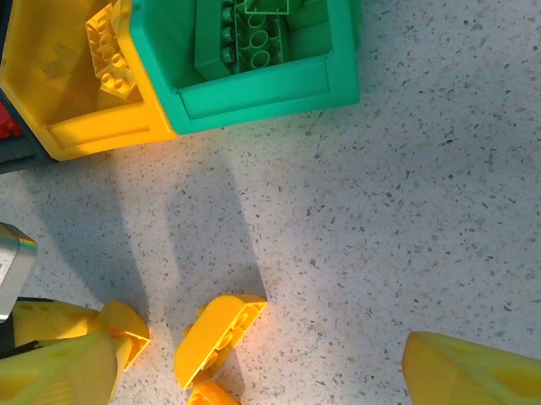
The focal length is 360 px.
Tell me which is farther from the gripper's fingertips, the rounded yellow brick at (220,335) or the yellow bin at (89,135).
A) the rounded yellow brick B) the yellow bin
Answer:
B
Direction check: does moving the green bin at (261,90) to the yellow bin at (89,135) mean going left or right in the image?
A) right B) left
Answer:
B
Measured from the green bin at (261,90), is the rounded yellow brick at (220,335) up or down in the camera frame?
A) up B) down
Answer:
B
